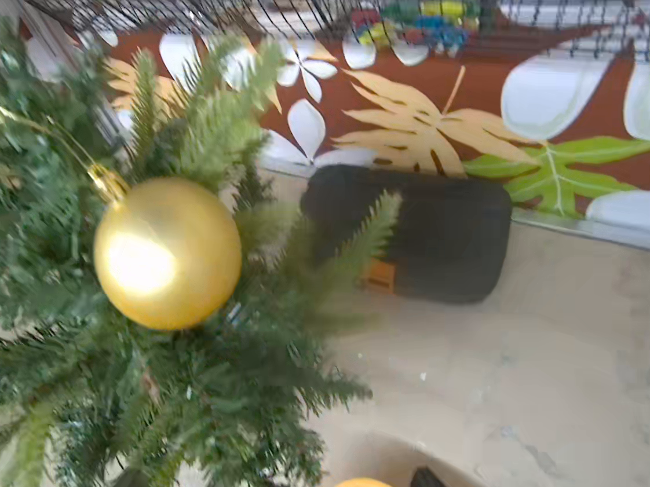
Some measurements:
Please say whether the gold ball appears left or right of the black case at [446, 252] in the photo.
left
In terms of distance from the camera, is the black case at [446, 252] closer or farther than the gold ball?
farther
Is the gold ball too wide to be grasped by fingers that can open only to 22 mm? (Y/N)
Y
